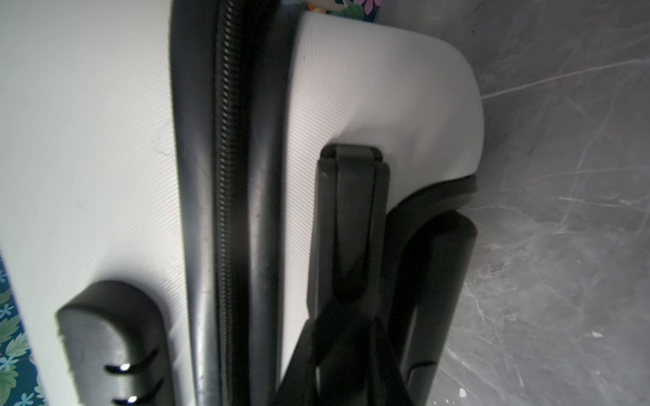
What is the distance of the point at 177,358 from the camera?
0.352ft

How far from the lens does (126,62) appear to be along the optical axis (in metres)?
0.080

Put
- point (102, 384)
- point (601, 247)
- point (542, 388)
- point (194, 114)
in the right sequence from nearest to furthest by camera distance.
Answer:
point (194, 114), point (102, 384), point (601, 247), point (542, 388)

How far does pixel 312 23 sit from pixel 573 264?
260 mm

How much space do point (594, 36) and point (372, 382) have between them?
0.891 ft

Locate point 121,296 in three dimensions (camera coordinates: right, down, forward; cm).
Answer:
(-7.7, 3.3, 9.5)

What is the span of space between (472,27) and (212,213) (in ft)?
1.058

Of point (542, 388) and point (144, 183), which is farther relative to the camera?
point (542, 388)

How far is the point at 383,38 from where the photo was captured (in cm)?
8.3

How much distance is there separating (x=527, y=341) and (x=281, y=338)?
25.8 centimetres

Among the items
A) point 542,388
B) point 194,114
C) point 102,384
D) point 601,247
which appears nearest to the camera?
point 194,114

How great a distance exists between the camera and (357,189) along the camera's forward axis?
74 millimetres

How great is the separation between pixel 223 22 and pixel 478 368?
375mm

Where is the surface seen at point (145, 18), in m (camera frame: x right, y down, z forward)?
(-0.057, -0.055, 0.077)

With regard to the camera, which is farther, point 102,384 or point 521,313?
point 521,313

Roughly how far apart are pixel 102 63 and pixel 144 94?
0.015 m

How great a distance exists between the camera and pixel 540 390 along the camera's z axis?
0.717 feet

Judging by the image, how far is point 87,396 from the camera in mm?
99

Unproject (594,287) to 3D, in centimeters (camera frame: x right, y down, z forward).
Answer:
(21.3, 6.3, 17.7)

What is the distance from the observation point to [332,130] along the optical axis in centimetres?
8.4

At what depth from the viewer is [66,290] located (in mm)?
98

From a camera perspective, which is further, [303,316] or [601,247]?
[601,247]

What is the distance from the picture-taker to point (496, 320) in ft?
0.823
